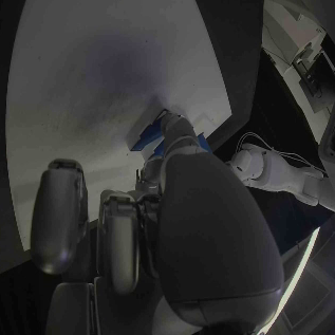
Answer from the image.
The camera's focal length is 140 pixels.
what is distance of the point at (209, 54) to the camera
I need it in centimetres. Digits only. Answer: 13.3
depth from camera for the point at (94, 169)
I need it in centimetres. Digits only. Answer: 16.6
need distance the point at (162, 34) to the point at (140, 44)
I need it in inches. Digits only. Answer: 0.7
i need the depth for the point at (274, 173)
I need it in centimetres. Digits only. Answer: 40.2
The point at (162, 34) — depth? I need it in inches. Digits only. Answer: 3.4
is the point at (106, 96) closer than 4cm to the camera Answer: no
